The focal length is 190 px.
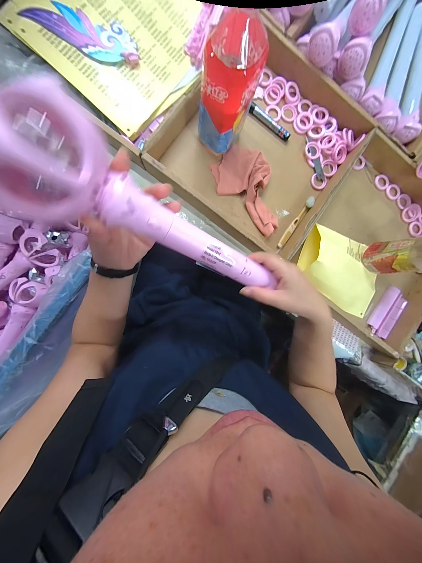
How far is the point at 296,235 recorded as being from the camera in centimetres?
43.2

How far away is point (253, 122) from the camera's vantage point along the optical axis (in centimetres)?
41.9

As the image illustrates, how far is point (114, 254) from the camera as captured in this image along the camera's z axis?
0.788 ft

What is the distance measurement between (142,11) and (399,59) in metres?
0.566

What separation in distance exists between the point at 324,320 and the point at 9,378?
57.3 cm

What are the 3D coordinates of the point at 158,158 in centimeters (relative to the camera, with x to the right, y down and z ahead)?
(-10.8, -25.3, 38.4)

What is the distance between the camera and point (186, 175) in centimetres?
40.5

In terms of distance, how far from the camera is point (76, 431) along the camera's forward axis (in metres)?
0.164

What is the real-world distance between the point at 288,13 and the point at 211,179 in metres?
0.350

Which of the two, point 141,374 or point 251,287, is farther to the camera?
point 251,287

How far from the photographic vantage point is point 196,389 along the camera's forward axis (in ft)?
0.768

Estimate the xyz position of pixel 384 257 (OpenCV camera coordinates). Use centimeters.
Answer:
(37.2, -5.2, 40.1)

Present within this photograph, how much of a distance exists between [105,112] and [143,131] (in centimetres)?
6.6

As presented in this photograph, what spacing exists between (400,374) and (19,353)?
0.805m

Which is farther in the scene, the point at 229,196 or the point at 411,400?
the point at 411,400

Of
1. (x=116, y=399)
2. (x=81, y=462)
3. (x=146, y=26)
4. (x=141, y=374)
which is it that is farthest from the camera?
(x=146, y=26)

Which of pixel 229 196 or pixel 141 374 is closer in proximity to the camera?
pixel 141 374

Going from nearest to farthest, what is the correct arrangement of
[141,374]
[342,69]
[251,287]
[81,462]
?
[81,462] < [141,374] < [251,287] < [342,69]

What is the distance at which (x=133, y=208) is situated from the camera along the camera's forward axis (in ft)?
0.567

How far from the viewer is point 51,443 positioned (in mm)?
155

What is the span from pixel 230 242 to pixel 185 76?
0.337 metres

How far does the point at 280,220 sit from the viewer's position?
1.415 feet

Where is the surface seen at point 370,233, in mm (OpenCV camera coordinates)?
(395, -118, 464)
